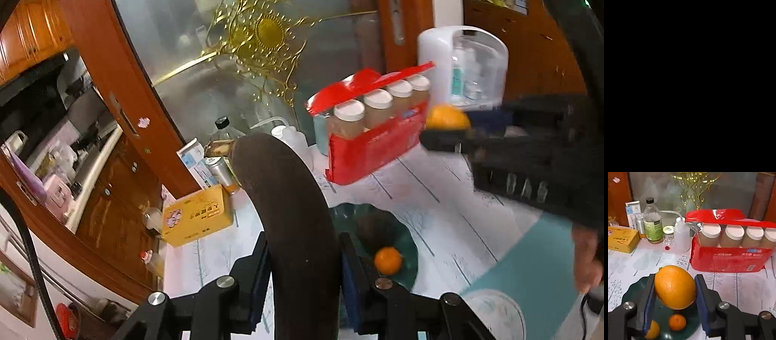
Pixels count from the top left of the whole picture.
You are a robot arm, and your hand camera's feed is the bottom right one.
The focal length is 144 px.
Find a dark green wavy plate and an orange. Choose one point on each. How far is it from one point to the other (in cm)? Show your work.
Dark green wavy plate: at (632, 290), depth ≈ 42.7 cm
Orange: at (675, 287), depth ≈ 10.1 cm
Gap across the image ≈ 18.5 cm
Depth gap = 42.7 - 10.1 = 32.6 cm
Straight-line distance = √(gap across the image² + depth gap²) = √(18.5² + 32.6²) = 37.5 cm
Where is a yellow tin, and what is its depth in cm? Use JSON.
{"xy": [617, 239], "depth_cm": 57.7}
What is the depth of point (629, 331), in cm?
6.6
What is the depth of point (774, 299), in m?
0.383
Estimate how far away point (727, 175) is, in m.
0.474
